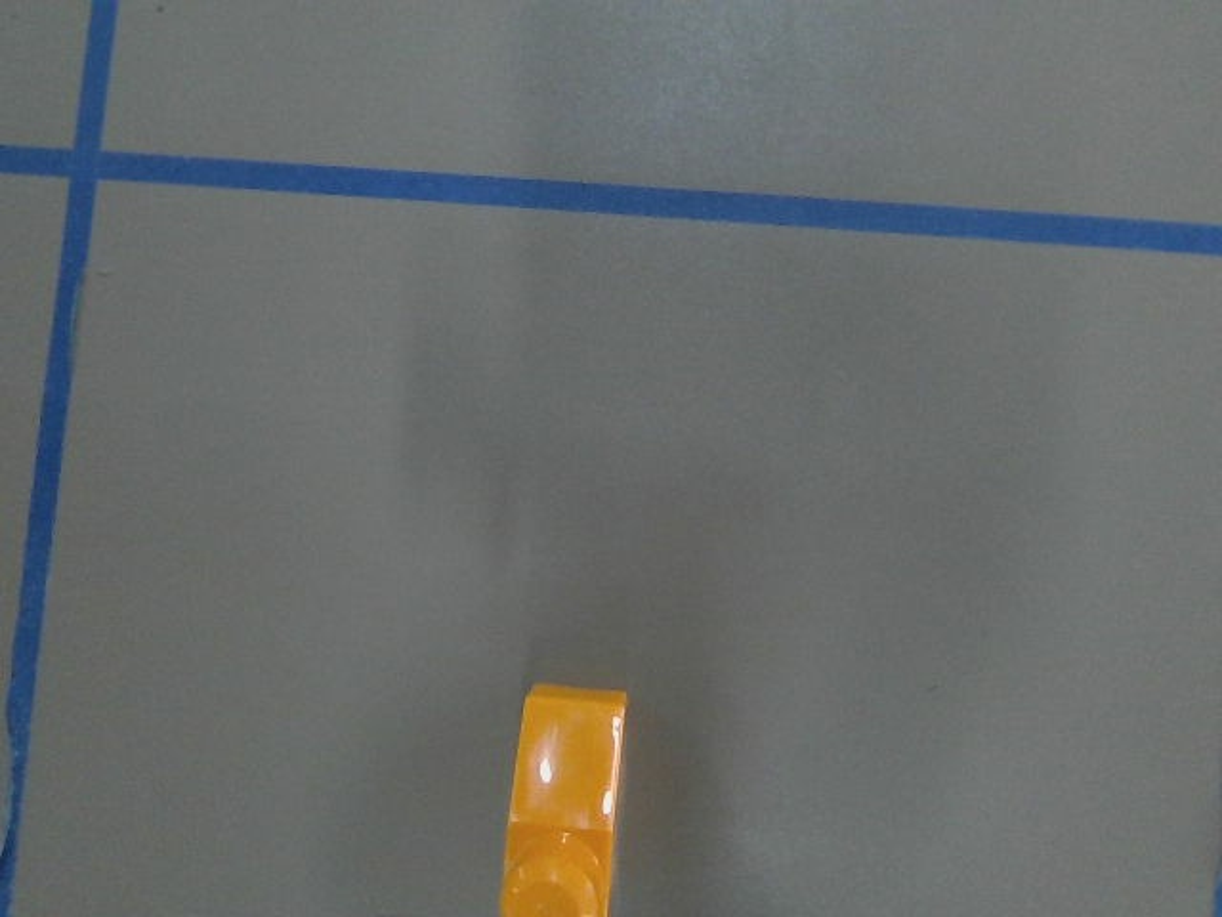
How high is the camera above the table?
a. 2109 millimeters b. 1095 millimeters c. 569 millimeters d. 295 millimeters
d

